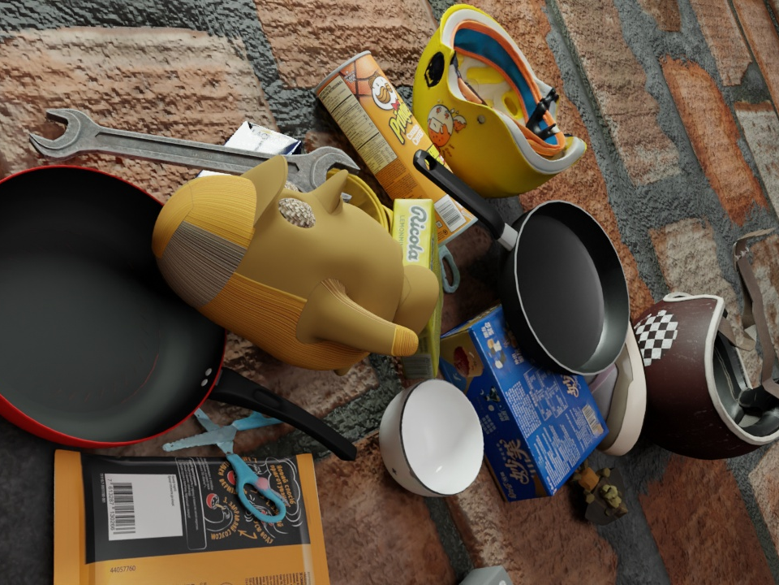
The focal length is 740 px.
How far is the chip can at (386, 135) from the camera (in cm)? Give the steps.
Edges: (339, 67), (458, 236)
Actual size across the view: about 22.8 cm
Size in pixels = sqrt((458 - 339)^2 + (236 - 67)^2) = 207 px
Distance = focal length * actual size / size in pixels = 740 * 22.8 / 207 = 81.5 cm
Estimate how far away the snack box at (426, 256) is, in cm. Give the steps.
Edges: (411, 199), (425, 380)
Actual size across the view: about 18.1 cm
Size in pixels = sqrt((425 - 411)^2 + (380 - 199)^2) = 182 px
Distance = focal length * actual size / size in pixels = 740 * 18.1 / 182 = 73.6 cm
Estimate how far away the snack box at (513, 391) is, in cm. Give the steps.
Edges: (481, 313), (566, 482)
Actual size across the view: about 22.0 cm
Size in pixels = sqrt((566 - 481)^2 + (482 - 313)^2) = 189 px
Distance = focal length * actual size / size in pixels = 740 * 22.0 / 189 = 86.1 cm
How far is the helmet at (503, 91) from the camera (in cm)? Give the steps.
Edges: (444, 12), (554, 176)
Actual size across the view: about 24.2 cm
Size in pixels = sqrt((554 - 444)^2 + (176 - 12)^2) = 197 px
Distance = focal length * actual size / size in pixels = 740 * 24.2 / 197 = 90.9 cm
